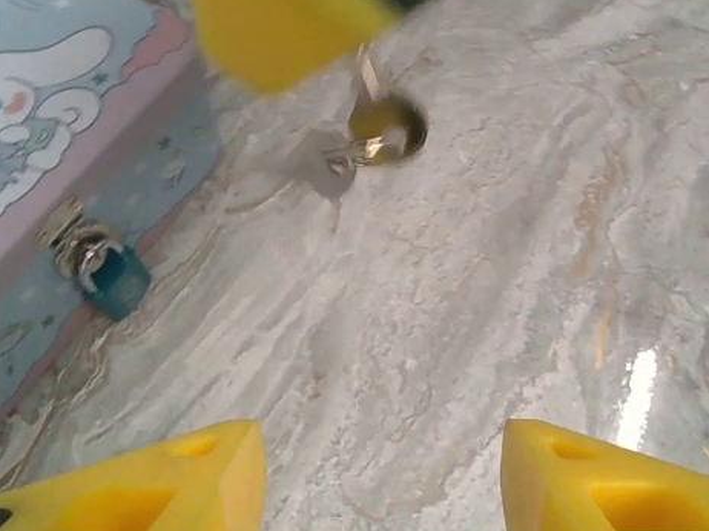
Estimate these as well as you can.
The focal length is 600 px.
I'd like the distance from the camera to the tiny teal padlock at 115,275. Answer "none" if you can't see it.
Answer: 9 inches
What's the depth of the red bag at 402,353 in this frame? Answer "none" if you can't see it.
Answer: none
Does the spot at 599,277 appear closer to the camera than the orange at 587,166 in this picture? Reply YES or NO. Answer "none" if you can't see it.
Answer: none
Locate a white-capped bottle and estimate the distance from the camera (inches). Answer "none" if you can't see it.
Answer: none
